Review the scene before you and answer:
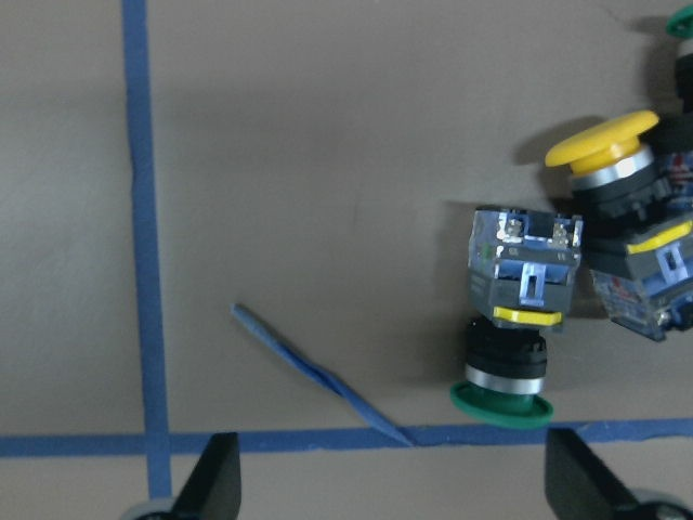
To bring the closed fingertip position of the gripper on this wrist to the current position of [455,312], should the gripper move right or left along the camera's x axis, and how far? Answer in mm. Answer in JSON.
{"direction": "right", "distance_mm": 32}

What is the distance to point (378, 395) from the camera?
0.21m

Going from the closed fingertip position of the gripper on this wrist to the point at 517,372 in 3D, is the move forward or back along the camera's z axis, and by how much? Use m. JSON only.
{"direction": "forward", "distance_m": 0.019}

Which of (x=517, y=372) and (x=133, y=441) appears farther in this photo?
(x=133, y=441)

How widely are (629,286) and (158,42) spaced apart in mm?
200

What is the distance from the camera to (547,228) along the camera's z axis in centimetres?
17.3

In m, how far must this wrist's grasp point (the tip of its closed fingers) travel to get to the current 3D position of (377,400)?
0.05

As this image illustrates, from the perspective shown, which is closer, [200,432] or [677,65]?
[677,65]

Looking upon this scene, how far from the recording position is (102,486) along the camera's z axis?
217mm

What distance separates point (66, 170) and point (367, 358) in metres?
0.14

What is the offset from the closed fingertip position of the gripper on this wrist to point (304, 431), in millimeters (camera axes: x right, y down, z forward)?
(-32, 15, 55)

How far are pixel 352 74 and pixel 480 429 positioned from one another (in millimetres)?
158

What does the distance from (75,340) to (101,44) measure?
12.0 cm

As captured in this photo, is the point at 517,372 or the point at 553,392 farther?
the point at 553,392

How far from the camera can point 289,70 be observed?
199 millimetres

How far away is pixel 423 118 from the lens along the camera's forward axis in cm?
20.2

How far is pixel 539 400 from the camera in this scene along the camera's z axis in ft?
0.65

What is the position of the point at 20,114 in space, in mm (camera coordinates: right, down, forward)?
(-131, -59, 199)

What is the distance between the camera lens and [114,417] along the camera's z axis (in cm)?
21.3

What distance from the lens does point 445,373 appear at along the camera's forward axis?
0.21 m

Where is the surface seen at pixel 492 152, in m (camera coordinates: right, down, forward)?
(0.058, -0.044, 0.203)

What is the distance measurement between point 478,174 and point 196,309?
5.05 inches

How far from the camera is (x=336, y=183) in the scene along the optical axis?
0.669 ft

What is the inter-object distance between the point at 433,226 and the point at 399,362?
0.193 ft

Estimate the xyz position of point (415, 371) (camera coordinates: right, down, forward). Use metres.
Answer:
(0.028, 0.046, 0.213)
